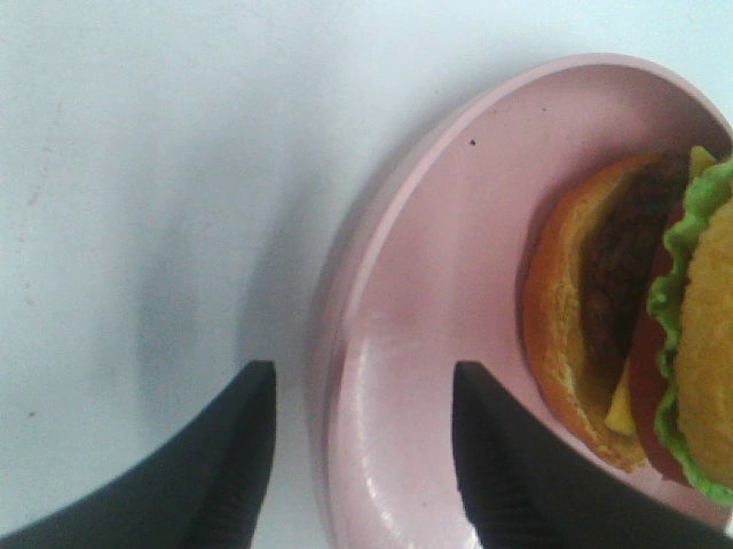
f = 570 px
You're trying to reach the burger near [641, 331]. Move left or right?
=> right
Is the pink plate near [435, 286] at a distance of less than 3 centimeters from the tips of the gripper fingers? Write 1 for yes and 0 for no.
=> 0
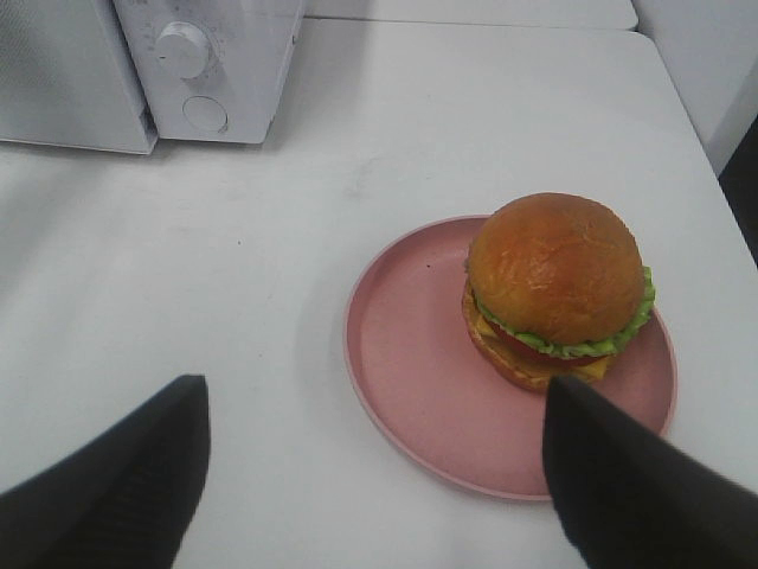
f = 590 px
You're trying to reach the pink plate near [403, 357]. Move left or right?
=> right
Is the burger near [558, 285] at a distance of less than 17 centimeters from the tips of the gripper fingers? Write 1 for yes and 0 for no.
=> 0
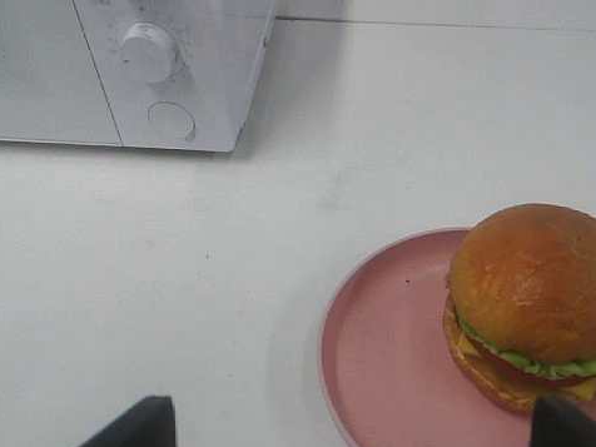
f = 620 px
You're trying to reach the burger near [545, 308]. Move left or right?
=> right
